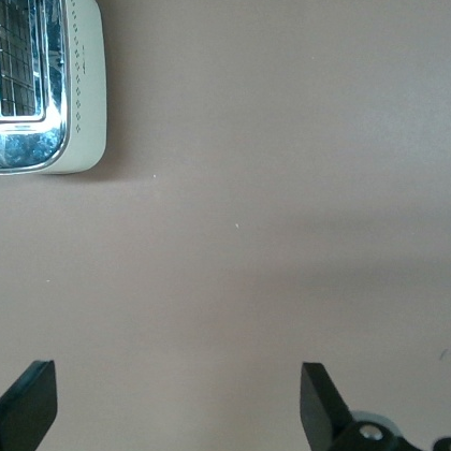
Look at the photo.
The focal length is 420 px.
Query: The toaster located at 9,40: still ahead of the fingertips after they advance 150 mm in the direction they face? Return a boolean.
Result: True
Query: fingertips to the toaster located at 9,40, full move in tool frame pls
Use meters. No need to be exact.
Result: 0.20 m left, 0.24 m up and 0.29 m forward.
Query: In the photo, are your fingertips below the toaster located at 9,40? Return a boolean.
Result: True.
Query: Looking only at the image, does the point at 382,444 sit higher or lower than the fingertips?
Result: Lower.
